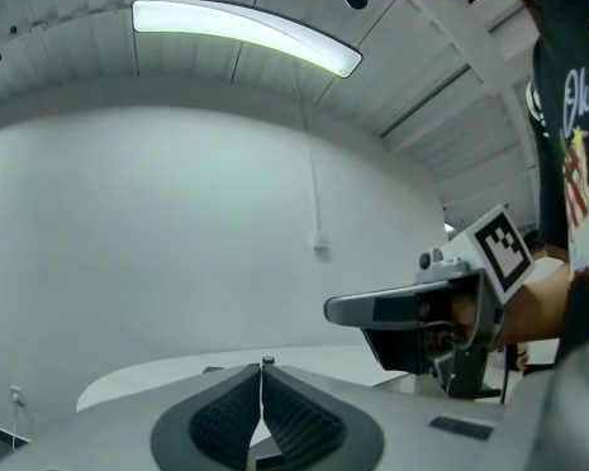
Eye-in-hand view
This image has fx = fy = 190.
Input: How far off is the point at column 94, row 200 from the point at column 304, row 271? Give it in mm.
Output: 1182
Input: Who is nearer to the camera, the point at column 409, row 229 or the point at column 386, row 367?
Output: point at column 386, row 367
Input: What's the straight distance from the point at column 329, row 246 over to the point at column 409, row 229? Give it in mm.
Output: 981
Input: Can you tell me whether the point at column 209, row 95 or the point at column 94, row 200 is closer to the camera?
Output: point at column 94, row 200
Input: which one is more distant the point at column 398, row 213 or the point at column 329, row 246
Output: point at column 398, row 213
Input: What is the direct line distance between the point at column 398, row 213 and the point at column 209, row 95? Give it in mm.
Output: 1745
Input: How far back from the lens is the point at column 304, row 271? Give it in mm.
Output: 1053
